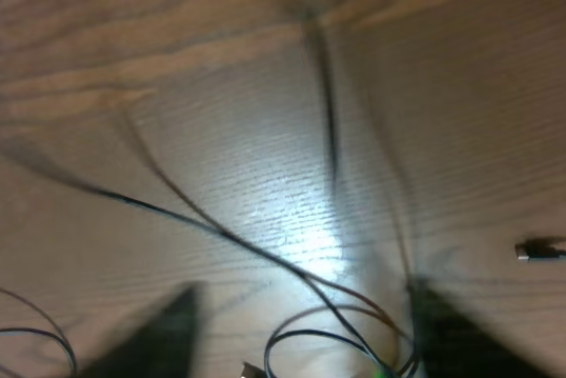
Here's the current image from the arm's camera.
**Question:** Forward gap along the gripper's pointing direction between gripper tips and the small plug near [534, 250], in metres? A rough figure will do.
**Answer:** about 0.15 metres

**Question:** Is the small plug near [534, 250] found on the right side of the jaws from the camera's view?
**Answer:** yes

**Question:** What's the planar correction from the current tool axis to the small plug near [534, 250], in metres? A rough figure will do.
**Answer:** 0.19 metres to the right, then 0.09 metres down

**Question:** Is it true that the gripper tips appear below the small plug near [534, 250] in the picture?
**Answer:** yes

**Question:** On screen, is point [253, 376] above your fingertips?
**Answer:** no

